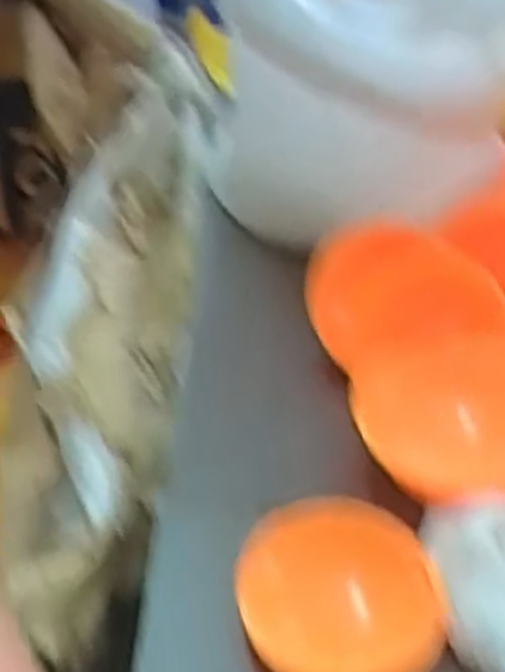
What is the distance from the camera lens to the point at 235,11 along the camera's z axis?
0.361m

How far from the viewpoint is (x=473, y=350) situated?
0.975 ft

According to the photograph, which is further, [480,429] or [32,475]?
[32,475]

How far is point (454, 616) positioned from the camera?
0.252 metres

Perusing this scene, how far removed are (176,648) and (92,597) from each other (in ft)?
0.144

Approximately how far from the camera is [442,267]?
0.308 metres

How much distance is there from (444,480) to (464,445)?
13 mm

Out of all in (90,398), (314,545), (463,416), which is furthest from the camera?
(90,398)

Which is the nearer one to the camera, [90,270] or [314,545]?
[314,545]

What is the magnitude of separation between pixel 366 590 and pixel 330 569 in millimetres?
11

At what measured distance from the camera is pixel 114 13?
46.6cm

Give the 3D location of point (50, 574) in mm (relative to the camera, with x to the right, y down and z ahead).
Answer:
(-64, 76, 290)

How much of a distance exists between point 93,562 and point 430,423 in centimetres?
11.5

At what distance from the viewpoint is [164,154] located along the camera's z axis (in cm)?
43.2

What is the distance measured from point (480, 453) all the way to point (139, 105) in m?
0.239

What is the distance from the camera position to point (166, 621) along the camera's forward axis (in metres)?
0.264

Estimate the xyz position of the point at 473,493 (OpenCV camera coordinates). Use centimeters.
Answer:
(6.5, 4.6, 27.5)

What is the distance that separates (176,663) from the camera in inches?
9.93

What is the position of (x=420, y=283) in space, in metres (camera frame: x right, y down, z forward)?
(0.055, -0.017, 0.305)

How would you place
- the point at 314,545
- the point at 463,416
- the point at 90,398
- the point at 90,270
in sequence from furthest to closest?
the point at 90,270
the point at 90,398
the point at 463,416
the point at 314,545

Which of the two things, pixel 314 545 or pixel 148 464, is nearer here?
pixel 314 545

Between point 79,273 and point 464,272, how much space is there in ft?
0.482

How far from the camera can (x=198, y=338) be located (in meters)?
0.365
